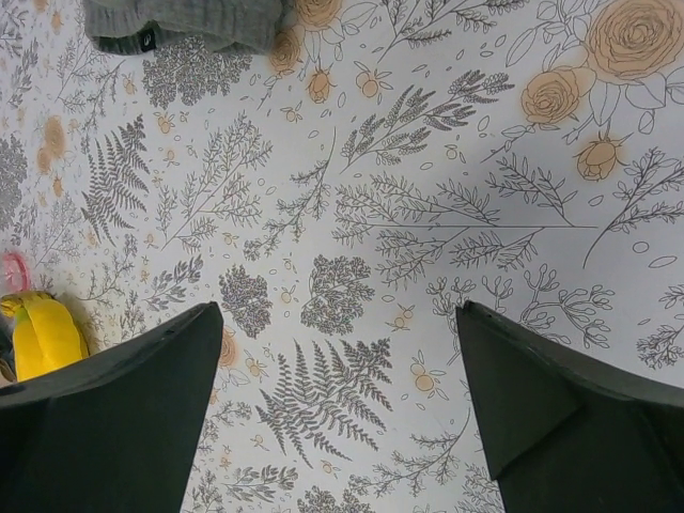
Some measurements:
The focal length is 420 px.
lens-to-spot at (459,275) distance: 0.250m
distance between the spot at (452,227) and the spot at (341,404): 0.160m
range the spot at (200,43) to the spot at (306,74): 0.108m
measured depth of the spot at (341,404): 0.315m
viewer distance to the spot at (306,74): 0.280m
farthest of the spot at (452,227) and the spot at (227,139): the spot at (227,139)
